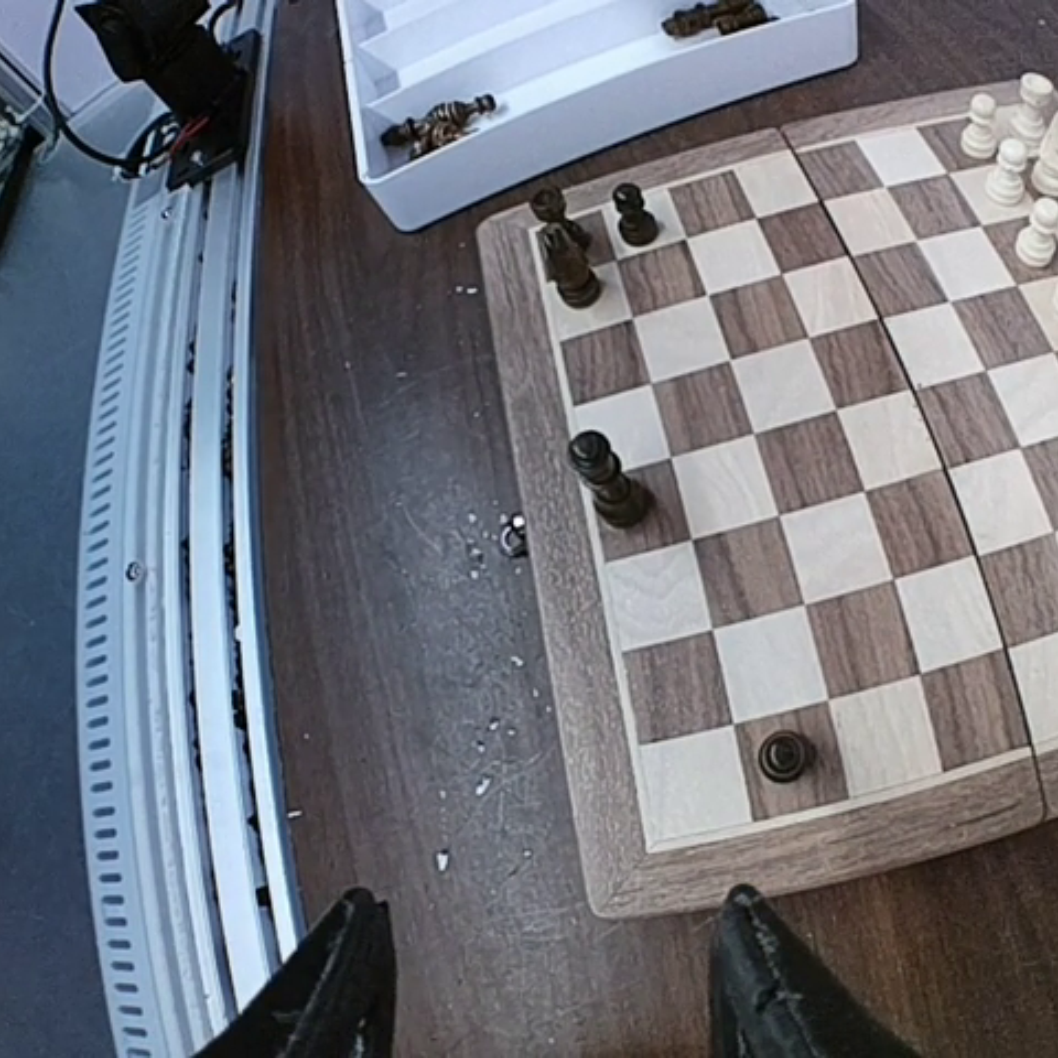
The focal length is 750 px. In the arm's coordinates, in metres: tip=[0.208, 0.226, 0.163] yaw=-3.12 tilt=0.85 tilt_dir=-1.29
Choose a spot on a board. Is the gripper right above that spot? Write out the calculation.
Board: pixel (893, 560)
Going straight down, the gripper lands at: (670, 865)
Offset right in the image ≈ 0.077 m
Offset up in the image ≈ 0.086 m
Image right, in the arm's axes = (cos(yaw), sin(yaw)) = (cos(-3.12), sin(-3.12)) = (-1.000, -0.022)
Image up, in the arm's axes = (-sin(yaw), cos(yaw)) = (0.022, -1.000)
Move = offset right × image right + offset up × image up = 0.077 × (-1.000, -0.022) + 0.086 × (0.022, -1.000) = (-0.075, -0.088) m
New position = tip + move = (0.208, 0.226) + (-0.075, -0.088) = (0.133, 0.138) m
Length of the move = √((-0.075)² + (-0.088)²) = 0.116 m
Lined up (within 0.02 m)? 0.116 ≥ 0.02, so no
